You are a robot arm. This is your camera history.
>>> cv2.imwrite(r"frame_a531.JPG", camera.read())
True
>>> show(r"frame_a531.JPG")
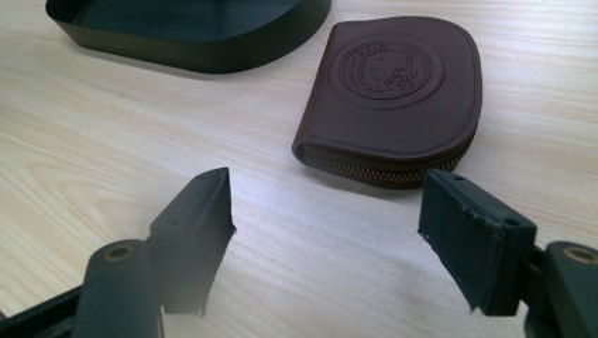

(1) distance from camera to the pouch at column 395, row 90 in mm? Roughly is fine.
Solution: Roughly 154 millimeters.
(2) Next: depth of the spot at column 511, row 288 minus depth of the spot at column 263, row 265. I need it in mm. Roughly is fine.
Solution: Roughly -80 millimeters.
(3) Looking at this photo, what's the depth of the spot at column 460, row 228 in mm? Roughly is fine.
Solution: Roughly 79 millimeters.
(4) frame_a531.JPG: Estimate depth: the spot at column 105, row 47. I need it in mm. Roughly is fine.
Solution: Roughly 271 millimeters.
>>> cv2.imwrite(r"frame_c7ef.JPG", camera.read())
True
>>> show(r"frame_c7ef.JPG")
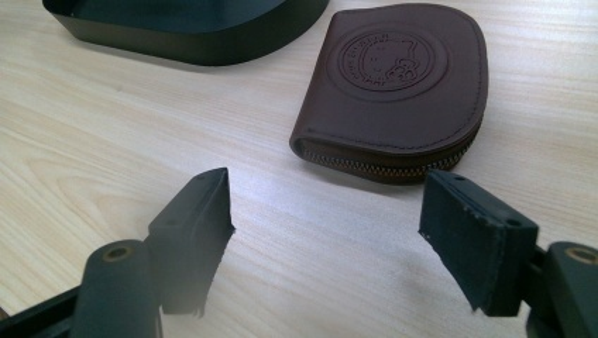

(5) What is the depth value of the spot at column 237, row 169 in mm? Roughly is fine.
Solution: Roughly 176 millimeters.
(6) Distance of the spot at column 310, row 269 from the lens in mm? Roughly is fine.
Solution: Roughly 140 millimeters.
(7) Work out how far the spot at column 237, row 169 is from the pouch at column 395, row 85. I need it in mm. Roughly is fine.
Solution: Roughly 96 millimeters.
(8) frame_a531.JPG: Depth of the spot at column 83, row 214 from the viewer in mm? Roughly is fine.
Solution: Roughly 188 millimeters.
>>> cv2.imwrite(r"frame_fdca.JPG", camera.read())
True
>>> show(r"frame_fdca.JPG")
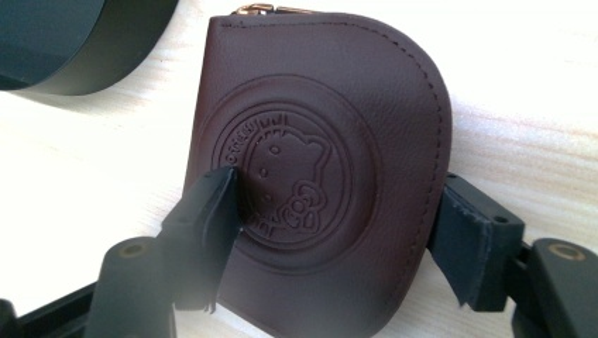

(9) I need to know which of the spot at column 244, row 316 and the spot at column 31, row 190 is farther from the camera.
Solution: The spot at column 31, row 190.
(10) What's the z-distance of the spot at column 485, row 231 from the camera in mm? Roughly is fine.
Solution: Roughly 64 millimeters.
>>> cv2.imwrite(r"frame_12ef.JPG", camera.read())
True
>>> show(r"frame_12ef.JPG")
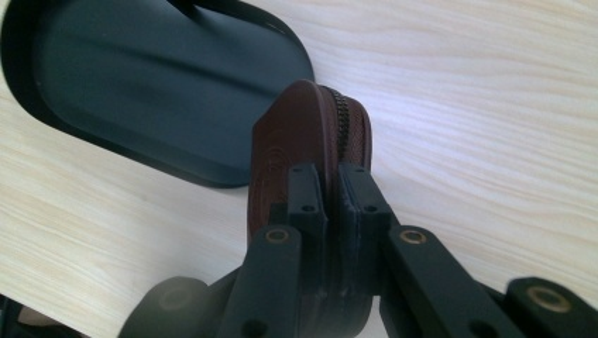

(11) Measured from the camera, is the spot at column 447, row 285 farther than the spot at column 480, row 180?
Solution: No.
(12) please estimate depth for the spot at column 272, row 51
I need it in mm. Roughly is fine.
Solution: Roughly 267 millimeters.
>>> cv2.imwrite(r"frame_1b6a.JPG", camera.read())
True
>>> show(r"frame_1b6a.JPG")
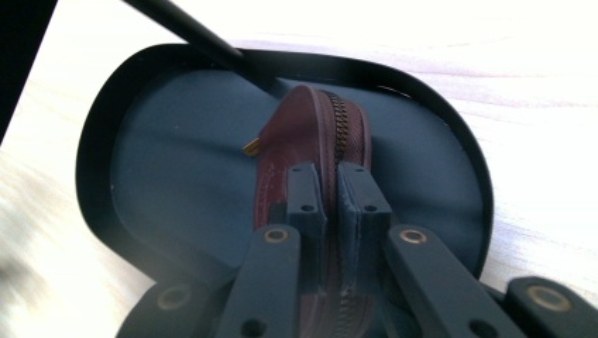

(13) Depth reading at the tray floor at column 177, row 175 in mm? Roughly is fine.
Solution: Roughly 233 millimeters.
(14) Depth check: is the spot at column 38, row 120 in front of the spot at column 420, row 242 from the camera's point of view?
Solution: No.
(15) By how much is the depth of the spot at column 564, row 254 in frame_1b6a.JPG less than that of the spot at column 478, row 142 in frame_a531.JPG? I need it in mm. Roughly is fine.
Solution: 35 millimeters.
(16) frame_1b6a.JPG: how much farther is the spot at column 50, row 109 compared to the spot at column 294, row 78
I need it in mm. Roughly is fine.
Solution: Roughly 144 millimeters.
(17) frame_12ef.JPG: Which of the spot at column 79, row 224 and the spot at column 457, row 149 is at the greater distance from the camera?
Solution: The spot at column 79, row 224.
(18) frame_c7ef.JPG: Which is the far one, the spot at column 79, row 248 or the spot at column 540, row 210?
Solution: The spot at column 79, row 248.
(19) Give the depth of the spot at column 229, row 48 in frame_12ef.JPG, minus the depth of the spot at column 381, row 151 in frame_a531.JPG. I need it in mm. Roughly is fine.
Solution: 135 millimeters.
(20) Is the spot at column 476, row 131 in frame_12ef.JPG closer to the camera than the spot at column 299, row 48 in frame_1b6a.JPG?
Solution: No.
